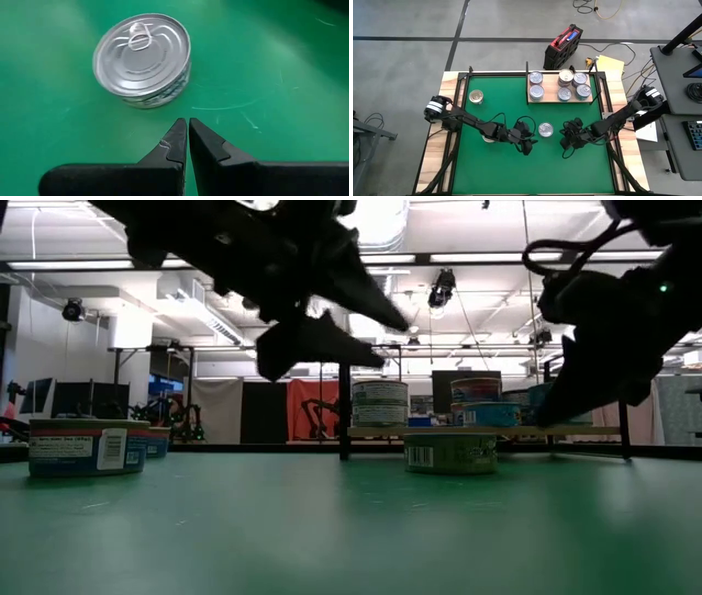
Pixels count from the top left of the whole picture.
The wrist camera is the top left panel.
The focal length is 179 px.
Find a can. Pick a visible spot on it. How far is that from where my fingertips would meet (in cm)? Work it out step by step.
Where the fingertips would meet: pixel (191, 127), depth: about 10.9 cm
Can: pixel (142, 57), depth: about 14.9 cm
Ahead = object depth - fingertip depth = 14.9 - 10.9 = 4.0 cm
Right of the fingertips: about -3.6 cm
Down from the fingertips: about -5.2 cm
Distance = sqrt(ahead^2 + right^2 + down^2) = sqrt(4.0^2 + (-3.6)^2 + (-5.2)^2) = 7.5 cm
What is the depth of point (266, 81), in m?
0.16
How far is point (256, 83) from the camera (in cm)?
15.8
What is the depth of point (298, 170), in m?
0.04
